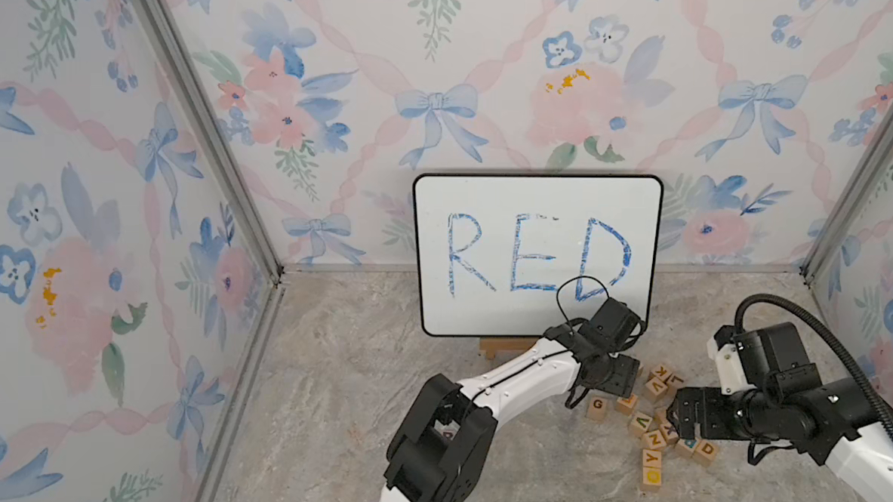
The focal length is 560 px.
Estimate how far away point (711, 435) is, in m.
0.705
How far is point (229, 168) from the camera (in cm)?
104.2
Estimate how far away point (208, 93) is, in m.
0.956
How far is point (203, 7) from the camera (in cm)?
85.1
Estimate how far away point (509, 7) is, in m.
0.866
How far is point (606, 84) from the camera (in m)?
0.953
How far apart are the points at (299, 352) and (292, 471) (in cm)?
25.0
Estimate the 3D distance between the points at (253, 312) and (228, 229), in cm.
19.3
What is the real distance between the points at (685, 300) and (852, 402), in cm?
66.3
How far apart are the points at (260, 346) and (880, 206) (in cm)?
123.1
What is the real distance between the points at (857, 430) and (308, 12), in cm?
92.1
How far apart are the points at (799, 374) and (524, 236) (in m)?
0.510
